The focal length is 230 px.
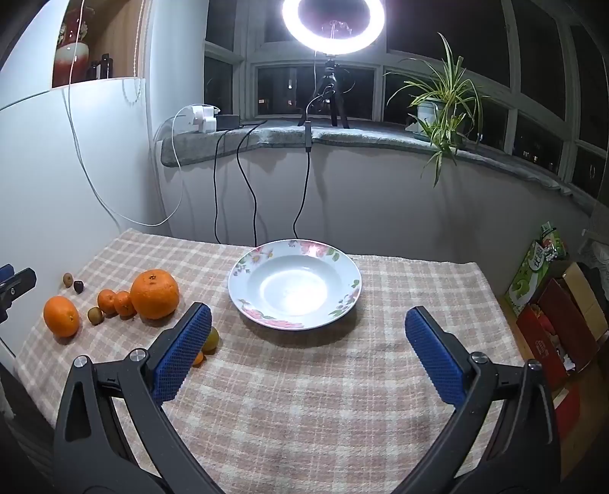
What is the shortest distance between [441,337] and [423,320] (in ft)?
0.046

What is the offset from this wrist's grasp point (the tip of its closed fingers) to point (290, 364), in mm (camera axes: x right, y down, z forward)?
(-19, 100, 102)

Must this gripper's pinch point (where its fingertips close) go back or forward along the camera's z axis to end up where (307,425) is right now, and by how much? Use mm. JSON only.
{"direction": "forward", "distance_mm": 39}

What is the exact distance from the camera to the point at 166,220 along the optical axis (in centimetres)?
64.9

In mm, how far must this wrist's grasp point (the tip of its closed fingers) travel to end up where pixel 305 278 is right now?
219

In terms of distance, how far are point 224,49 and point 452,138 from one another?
1.019 metres

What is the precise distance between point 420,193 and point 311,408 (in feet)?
1.637

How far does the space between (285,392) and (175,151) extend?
0.599 metres

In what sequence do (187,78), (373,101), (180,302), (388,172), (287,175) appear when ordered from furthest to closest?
(373,101) → (187,78) → (287,175) → (388,172) → (180,302)

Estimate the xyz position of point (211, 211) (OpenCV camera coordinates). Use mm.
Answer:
(-266, -79, 613)

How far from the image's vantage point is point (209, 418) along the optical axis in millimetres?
164

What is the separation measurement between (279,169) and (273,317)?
366 mm

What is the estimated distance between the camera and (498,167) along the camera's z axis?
1.395ft

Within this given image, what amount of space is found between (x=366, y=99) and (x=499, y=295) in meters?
1.117

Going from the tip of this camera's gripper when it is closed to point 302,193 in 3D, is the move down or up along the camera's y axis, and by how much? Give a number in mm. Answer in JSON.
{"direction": "up", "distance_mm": 149}

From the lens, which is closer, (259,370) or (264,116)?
(259,370)

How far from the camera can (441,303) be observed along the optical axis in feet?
0.996

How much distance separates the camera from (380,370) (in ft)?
0.727

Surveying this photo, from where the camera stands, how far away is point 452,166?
0.455 meters

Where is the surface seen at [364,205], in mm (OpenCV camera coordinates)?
(137, -84, 544)

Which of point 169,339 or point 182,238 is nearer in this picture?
point 169,339

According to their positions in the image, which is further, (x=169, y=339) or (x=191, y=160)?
(x=191, y=160)

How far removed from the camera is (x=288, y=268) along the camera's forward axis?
36.1 cm

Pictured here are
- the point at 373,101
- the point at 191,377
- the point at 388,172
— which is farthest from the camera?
the point at 373,101

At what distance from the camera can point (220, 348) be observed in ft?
0.795

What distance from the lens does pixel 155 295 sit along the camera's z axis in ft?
0.808

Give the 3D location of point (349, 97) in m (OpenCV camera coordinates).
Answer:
(0.229, -0.762, 1.069)
